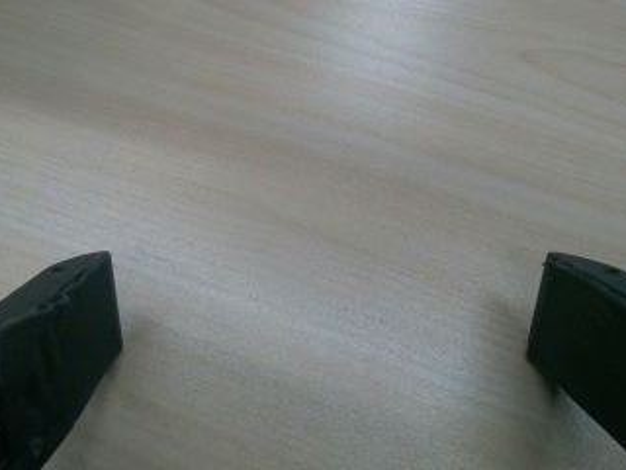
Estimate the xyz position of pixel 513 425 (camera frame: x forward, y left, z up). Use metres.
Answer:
(0.098, -0.045, -0.043)

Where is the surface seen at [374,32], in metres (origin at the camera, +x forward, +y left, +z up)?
(0.151, -0.021, 0.071)

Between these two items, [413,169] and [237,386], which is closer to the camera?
[237,386]

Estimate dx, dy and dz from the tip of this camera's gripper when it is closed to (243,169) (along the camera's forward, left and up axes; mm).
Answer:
(10, 21, 26)

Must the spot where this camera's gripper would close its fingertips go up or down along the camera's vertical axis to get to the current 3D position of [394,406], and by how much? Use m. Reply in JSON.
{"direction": "down", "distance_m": 0.032}

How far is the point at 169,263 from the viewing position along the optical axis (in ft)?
0.357

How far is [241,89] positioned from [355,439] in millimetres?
106

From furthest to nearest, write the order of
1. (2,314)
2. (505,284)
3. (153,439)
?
(505,284), (153,439), (2,314)

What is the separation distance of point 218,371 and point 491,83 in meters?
0.123

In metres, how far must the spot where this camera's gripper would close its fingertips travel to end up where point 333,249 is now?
0.005

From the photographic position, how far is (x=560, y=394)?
102 mm

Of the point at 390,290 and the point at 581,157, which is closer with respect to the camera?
the point at 390,290

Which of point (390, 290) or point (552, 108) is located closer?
point (390, 290)

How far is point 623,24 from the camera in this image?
0.159 metres

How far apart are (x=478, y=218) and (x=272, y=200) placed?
0.057m

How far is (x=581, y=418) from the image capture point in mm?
100

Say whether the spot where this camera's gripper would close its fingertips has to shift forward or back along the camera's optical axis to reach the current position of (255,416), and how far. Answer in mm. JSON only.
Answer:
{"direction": "back", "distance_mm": 18}

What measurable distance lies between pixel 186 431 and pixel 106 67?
11.7cm

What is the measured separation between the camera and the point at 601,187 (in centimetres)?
12.7

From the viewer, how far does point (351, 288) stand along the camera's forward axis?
10.9 centimetres

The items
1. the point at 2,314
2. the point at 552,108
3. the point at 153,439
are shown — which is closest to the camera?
the point at 2,314

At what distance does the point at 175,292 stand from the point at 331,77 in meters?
0.085

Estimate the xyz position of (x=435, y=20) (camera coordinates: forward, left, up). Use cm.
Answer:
(15.5, -4.4, 7.7)

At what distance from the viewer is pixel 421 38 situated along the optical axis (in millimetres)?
151

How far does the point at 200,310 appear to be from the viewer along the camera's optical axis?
4.10 inches

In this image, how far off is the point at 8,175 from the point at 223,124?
2.54 inches

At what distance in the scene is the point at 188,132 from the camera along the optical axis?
12.7cm
